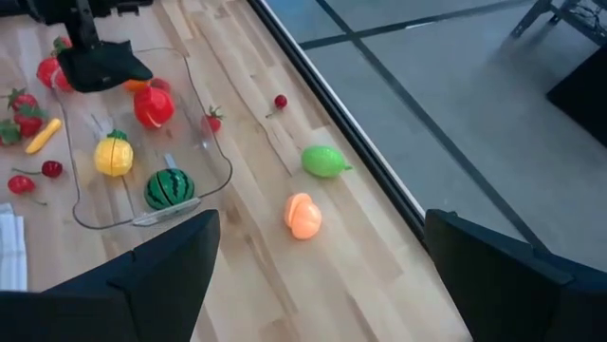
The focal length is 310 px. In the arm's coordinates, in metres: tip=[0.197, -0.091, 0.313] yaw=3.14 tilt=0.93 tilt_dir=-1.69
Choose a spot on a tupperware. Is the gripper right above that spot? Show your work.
Tupperware: pixel (213, 156)
Going straight down, the gripper lands at: (269, 324)
Offset right in the image ≈ -0.103 m
Offset up in the image ≈ 0.239 m
Image right, in the arm's axes = (cos(yaw), sin(yaw)) = (cos(3.14), sin(3.14)) = (-1.000, 0.002)
Image up, in the arm's axes = (-sin(yaw), cos(yaw)) = (-0.002, -1.000)
Move = offset right × image right + offset up × image up = -0.103 × (-1.000, 0.002) + 0.239 × (-0.002, -1.000) = (0.103, -0.239) m
Goal = tip + move = (0.197, -0.091) + (0.103, -0.239) = (0.300, -0.330) m
Length of the move = √(0.103² + (-0.239)²) = 0.260 m
Lined up (within 0.02 m)? 0.260 ≥ 0.02, so no
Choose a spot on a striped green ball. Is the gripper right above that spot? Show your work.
Striped green ball: pixel (170, 190)
Going straight down, the gripper lands at: (269, 324)
Offset right in the image ≈ -0.133 m
Offset up in the image ≈ 0.134 m
Image right, in the arm's axes = (cos(yaw), sin(yaw)) = (cos(3.14), sin(3.14)) = (-1.000, 0.002)
Image up, in the arm's axes = (-sin(yaw), cos(yaw)) = (-0.002, -1.000)
Move = offset right × image right + offset up × image up = -0.133 × (-1.000, 0.002) + 0.134 × (-0.002, -1.000) = (0.133, -0.134) m
Goal = tip + move = (0.197, -0.091) + (0.133, -0.134) = (0.330, -0.225) m
Length of the move = √(0.133² + (-0.134)²) = 0.189 m
Lined up (within 0.02 m)? 0.189 ≥ 0.02, so no
